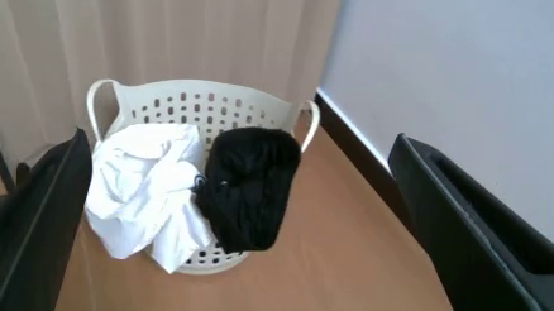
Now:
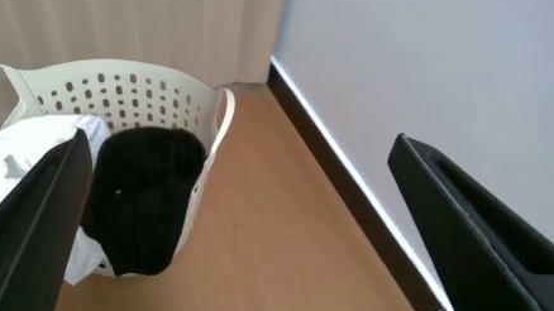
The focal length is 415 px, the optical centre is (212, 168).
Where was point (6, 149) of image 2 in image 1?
[123, 148]
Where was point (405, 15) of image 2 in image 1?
[455, 42]
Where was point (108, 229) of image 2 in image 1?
[220, 212]
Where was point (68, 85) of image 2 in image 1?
[156, 102]
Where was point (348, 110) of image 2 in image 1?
[398, 129]
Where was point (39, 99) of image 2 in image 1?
[133, 112]
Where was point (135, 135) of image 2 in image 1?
[239, 133]
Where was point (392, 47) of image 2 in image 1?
[443, 70]
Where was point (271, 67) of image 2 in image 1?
[317, 98]
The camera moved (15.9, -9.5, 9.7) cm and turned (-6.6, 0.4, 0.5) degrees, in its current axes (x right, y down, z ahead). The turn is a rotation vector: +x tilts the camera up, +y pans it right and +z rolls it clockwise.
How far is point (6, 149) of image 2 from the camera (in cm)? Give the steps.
Match in image 1: (123, 148)
Lens distortion: small
Corrected for the turn = (123, 148) rotated by (6.6, -0.4, -0.5) degrees = (118, 100)
Shift in x = 118 − 6 = 112 px
Pixels from centre = 118 − 212 = -94 px
Depth = (focal length × move right − pixels from centre × move ahead) ÷ shift = (415 × 15.9 − (-94) × 9.7) ÷ 112 = (6598.5 − (-911.8)) ÷ 112 = 7510.3 ÷ 112 = 67.1 cm
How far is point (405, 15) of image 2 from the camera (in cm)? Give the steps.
Match in image 1: (455, 42)
Lens distortion: small
Corrected for the turn = (455, 42) rotated by (6.6, -0.4, -0.5) degrees = (460, -14)
Shift in x = 460 − 405 = 55 px
Pixels from centre = 460 − 212 = 248 px
Depth = (focal length × move right − pixels from centre × move ahead) ÷ shift = (415 × 15.9 − 248 × 9.7) ÷ 55 = (6598.5 − 2405.6) ÷ 55 = 4192.9 ÷ 55 = 76.2 cm
